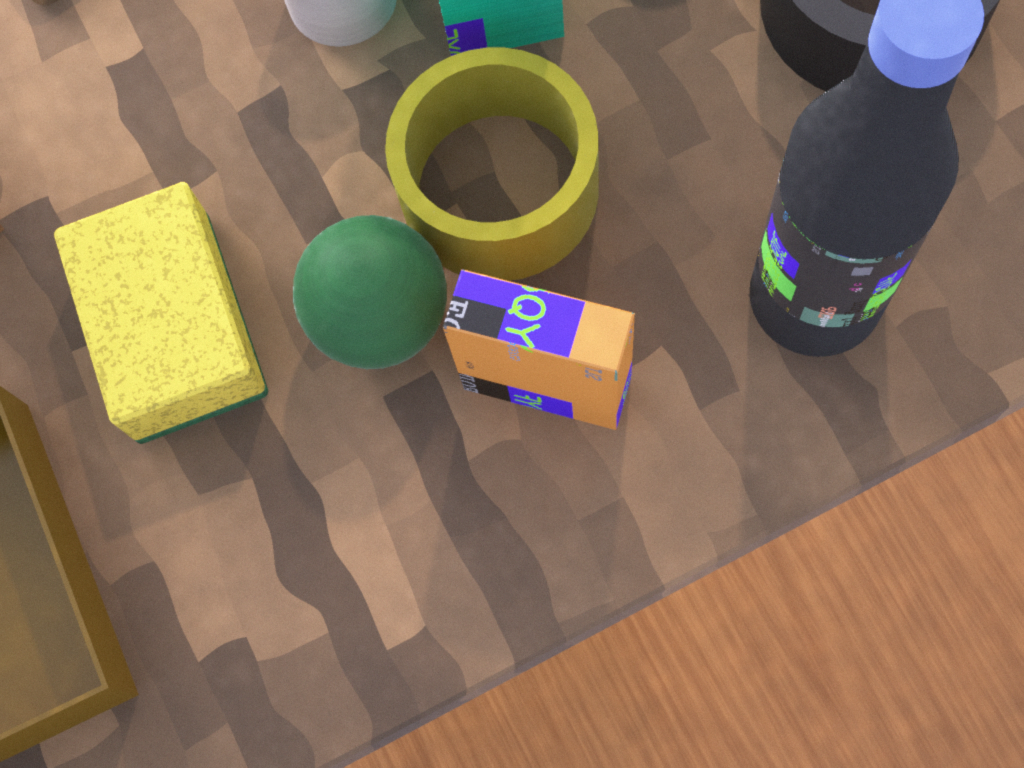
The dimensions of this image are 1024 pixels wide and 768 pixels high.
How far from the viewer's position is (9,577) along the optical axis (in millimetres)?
607

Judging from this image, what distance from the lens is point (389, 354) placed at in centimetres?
58.7

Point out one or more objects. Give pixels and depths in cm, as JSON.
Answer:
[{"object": "ball", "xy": [369, 292], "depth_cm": 57.0}, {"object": "sponge", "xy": [159, 314], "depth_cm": 60.2}]

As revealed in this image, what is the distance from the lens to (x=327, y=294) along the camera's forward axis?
573 mm

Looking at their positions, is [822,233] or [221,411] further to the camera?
[221,411]

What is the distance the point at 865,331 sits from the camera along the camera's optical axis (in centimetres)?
59.9

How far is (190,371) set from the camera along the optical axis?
0.594 m

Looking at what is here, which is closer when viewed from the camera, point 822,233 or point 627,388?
point 822,233

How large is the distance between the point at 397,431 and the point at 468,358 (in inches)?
2.58

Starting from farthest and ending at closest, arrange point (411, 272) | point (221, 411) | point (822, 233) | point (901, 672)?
1. point (901, 672)
2. point (221, 411)
3. point (411, 272)
4. point (822, 233)

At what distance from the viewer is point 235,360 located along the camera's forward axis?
594 millimetres

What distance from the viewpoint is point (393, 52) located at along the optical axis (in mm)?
675

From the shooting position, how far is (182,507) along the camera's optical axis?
615mm

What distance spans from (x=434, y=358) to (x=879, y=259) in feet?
0.691

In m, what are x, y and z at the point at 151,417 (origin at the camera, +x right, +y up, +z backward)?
(-0.155, -0.014, -0.598)

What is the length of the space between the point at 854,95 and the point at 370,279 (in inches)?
8.47

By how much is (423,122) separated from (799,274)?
191 millimetres

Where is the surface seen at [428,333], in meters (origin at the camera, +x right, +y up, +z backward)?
(-0.036, 0.022, -0.593)
